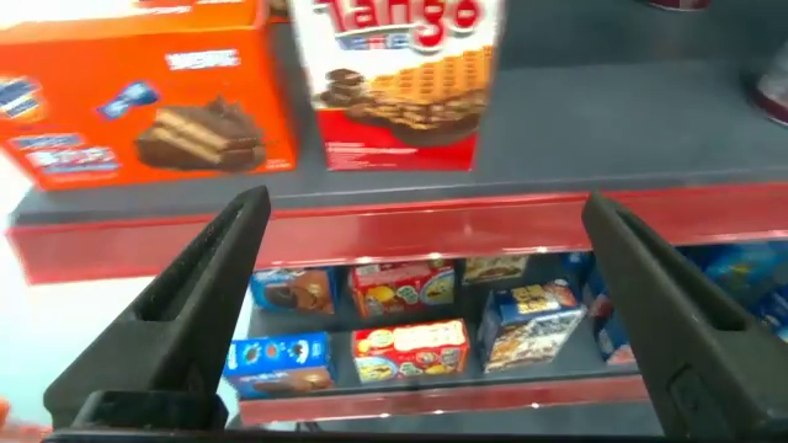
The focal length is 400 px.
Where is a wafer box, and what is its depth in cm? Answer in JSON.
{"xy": [398, 54], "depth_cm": 20.5}
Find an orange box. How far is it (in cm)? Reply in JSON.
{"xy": [140, 97], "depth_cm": 22.4}
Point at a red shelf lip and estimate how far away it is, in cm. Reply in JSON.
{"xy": [526, 223], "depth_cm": 26.7}
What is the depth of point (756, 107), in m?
0.309
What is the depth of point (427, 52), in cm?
20.3
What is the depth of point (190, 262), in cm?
9.1
